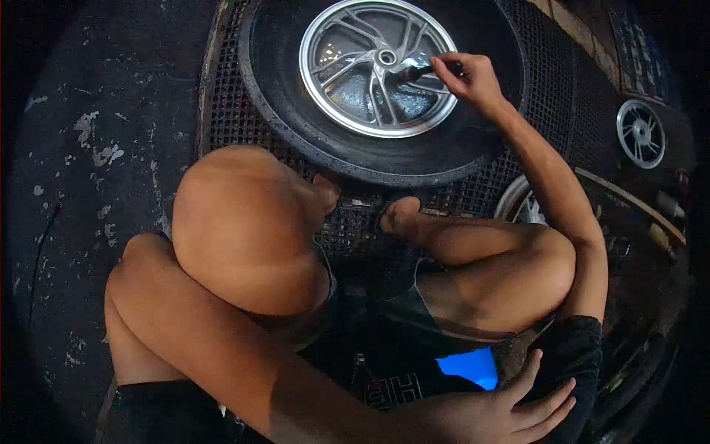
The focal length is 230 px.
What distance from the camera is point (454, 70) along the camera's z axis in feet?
0.831

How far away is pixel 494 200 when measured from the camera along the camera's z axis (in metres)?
0.674

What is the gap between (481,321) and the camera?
0.771 feet

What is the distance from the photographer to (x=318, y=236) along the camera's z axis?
0.683m

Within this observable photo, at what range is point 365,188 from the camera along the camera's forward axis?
0.673m

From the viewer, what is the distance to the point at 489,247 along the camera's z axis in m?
0.293

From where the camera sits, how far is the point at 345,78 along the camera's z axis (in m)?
0.475

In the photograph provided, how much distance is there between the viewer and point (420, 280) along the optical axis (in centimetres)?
35.2

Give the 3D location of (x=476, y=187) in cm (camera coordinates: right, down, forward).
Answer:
(38.9, -11.1, 65.7)

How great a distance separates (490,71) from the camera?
0.234 metres
